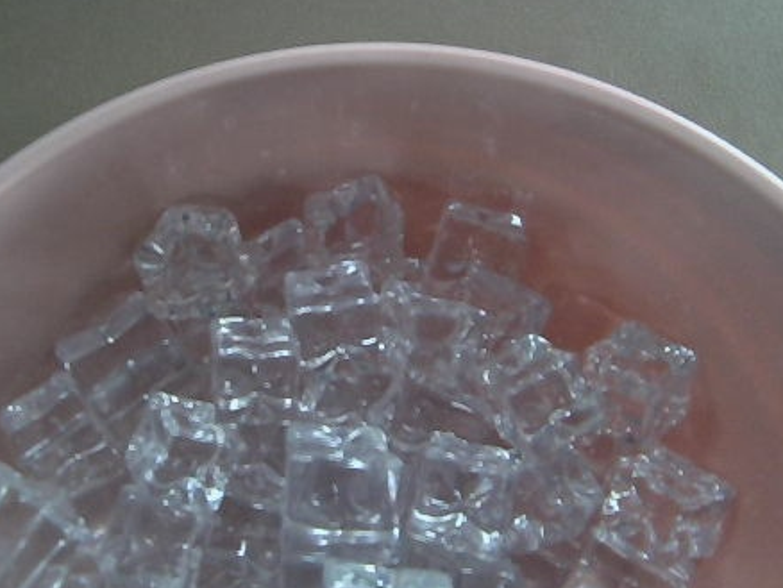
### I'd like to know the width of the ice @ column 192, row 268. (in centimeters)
2.2 centimeters

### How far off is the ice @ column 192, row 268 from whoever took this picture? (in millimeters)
183 millimeters

